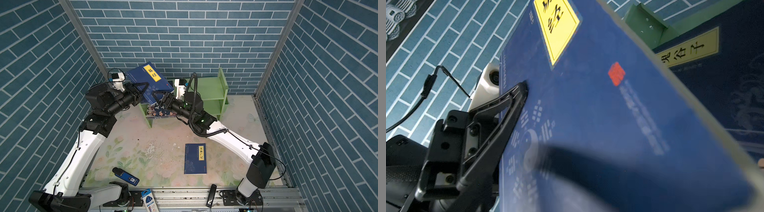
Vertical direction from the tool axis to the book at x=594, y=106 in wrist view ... up
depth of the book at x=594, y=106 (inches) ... 2.5
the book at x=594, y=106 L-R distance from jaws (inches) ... 0.7 to the right
